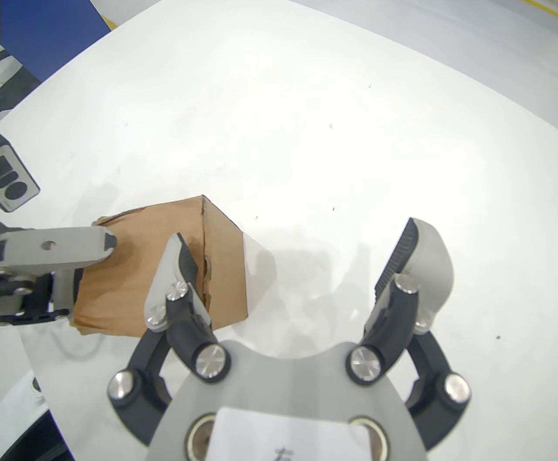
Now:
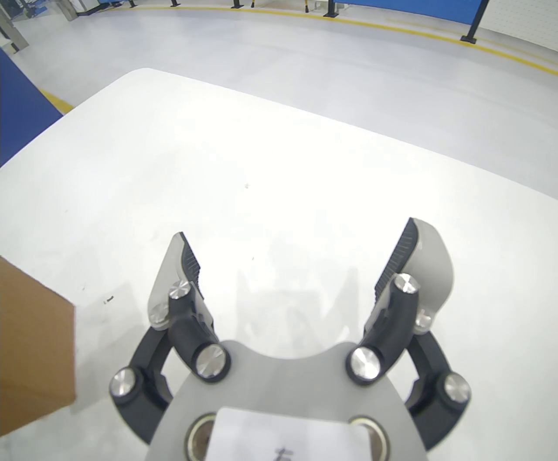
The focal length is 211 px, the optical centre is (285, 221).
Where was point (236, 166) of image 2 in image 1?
[319, 100]
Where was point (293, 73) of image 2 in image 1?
[363, 15]
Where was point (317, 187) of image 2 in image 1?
[418, 140]
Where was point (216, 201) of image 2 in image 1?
[295, 137]
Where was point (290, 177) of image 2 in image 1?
[386, 123]
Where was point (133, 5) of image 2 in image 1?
out of view
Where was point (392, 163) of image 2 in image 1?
[511, 130]
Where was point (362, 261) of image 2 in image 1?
[463, 236]
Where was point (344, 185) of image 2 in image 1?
[452, 144]
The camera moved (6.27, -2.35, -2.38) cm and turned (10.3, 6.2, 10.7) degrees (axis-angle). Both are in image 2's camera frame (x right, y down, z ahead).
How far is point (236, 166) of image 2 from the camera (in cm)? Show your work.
In image 1: (319, 100)
Lens distortion: small
Without the rotation = (319, 100) rotated by (-10.3, -6.2, -10.7) degrees = (277, 145)
Parallax in x = 277 − 236 = 41 px
Pixels from centre = 277 − 285 = -8 px
Depth = (focal length × move right − pixels from centre × move ahead) ÷ parallax = (211 × 6.27 − (-8) × (-2.38)) ÷ 41 = (1322.97 − 19.04) ÷ 41 = 1303.93 ÷ 41 = 31.8 cm
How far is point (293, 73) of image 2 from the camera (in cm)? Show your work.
In image 1: (363, 15)
Lens distortion: too large to triangulate
Estimated depth ≈ 175.3 cm
